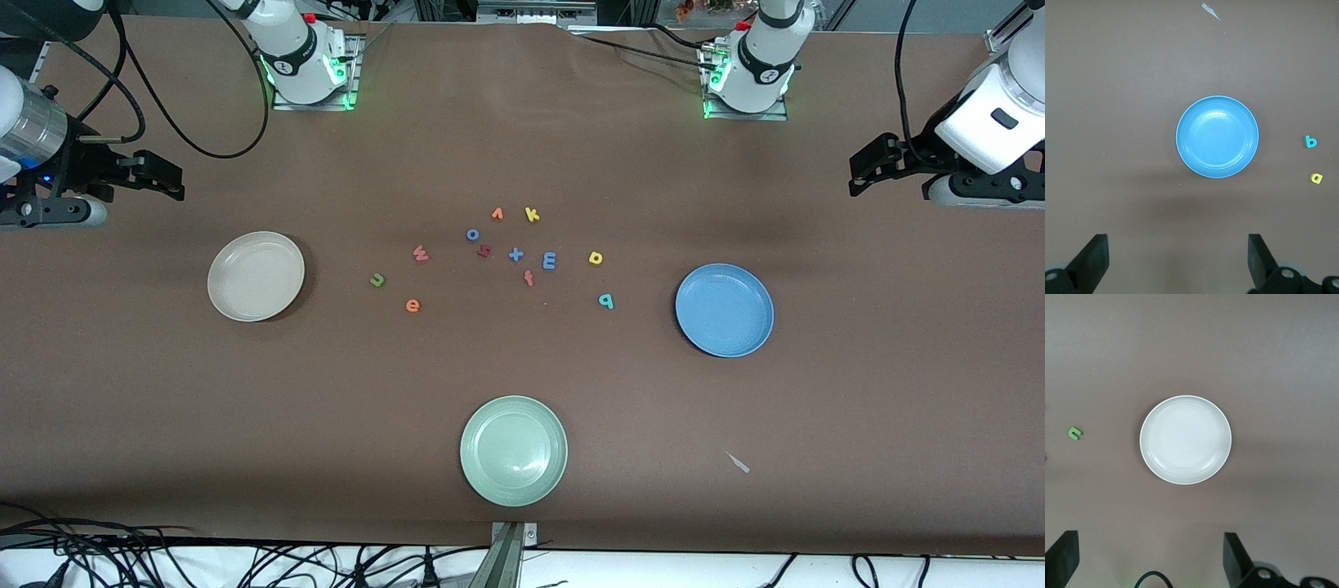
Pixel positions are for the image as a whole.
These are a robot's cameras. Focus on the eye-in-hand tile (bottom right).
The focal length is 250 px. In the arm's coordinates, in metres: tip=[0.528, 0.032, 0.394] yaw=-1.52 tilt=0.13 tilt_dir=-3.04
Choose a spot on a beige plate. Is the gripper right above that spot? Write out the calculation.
Beige plate: pixel (1185, 439)
Spot straight below the gripper: (1161, 432)
Gap right in the picture ≈ 0.053 m
Gap up in the picture ≈ -0.019 m
Picture right, in the arm's axes = (cos(yaw), sin(yaw)) = (cos(-1.52), sin(-1.52)) = (0.051, -0.999)
Picture up, in the arm's axes = (-sin(yaw), cos(yaw)) = (0.999, 0.051)
Move = gap right · picture right + gap up · picture up = 0.053 · (0.051, -0.999) + (-0.019) · (0.999, 0.051) = (-0.016, -0.054) m
New position = tip + move = (0.528, 0.032) + (-0.016, -0.054) = (0.512, -0.022) m
Distance to move = √((-0.016)² + (-0.054)²) = 0.056 m
Lined up (within 0.02 m)? 0.056 ≥ 0.02, so no
